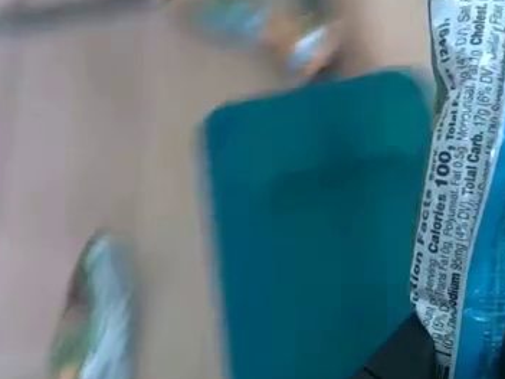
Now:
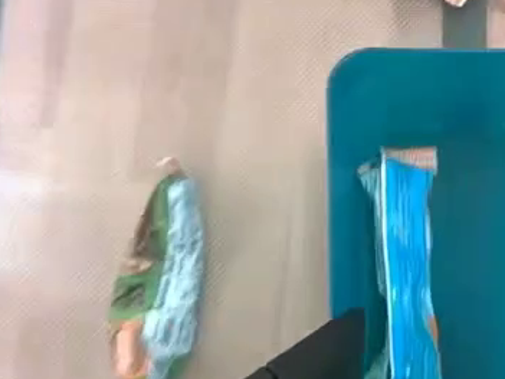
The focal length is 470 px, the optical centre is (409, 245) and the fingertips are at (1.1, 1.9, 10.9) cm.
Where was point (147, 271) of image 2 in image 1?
[81, 328]
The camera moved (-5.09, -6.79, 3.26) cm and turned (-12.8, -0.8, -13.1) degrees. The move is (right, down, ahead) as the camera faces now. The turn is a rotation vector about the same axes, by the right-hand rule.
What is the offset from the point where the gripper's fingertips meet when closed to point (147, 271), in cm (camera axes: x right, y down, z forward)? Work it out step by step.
In image 1: (81, 328)
Lens distortion: small
Corrected for the turn = (81, 328) rotated by (12.8, 0.8, 13.1) degrees = (91, 148)
Parallax in y = 148 − 271 = -123 px
Pixels from centre = 148 − 245 = -97 px
Depth = (focal length × move down − pixels from centre × move ahead) / parallax = (470 × (-6.79) − (-97) × 3.26) / (-123) = (-3191.3 − (-316.22)) / (-123) = -2875.08 / (-123) = 23.4 cm
Right of the camera = (x − centre x) × depth / focal length = (147 − 409) × 23.4 / 470 = -13.0 cm
Down from the camera = (y − centre y) × depth / focal length = (271 − 245) × 23.4 / 470 = 1.3 cm
From the fingertips = (right, down, depth) − fingertips = (-13.0, 1.3, 23.4) − (1.1, 1.9, 10.9) = (-14.1, -0.6, 12.5) cm
Would closing now pinch that exact spot? no
